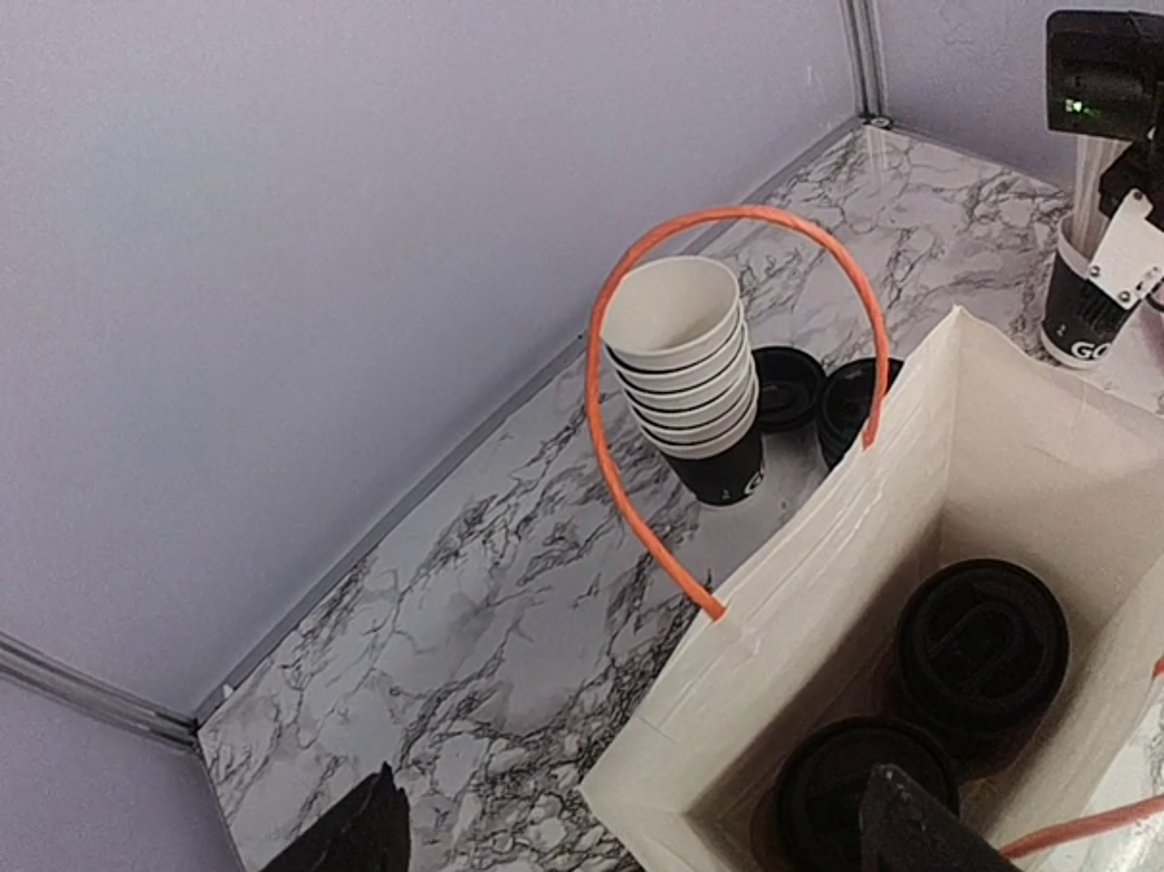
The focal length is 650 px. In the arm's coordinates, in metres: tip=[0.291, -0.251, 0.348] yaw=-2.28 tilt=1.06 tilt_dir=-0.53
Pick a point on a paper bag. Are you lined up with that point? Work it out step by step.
Paper bag: at (826, 557)
Going straight down, the gripper lands at: (773, 838)
Offset right in the picture ≈ 0.037 m
Offset up in the picture ≈ 0.091 m
Picture right, in the arm's axes = (cos(yaw), sin(yaw)) = (cos(-2.28), sin(-2.28)) = (-0.651, -0.759)
Picture up, in the arm's axes = (-sin(yaw), cos(yaw)) = (0.759, -0.651)
Move = offset right × picture right + offset up × picture up = 0.037 × (-0.651, -0.759) + 0.091 × (0.759, -0.651) = (0.045, -0.087) m
Target = tip + move = (0.291, -0.251) + (0.045, -0.087) = (0.336, -0.338) m
Length of the move = √(0.045² + (-0.087)²) = 0.098 m
Lined up (within 0.02 m)? 0.098 ≥ 0.02, so no
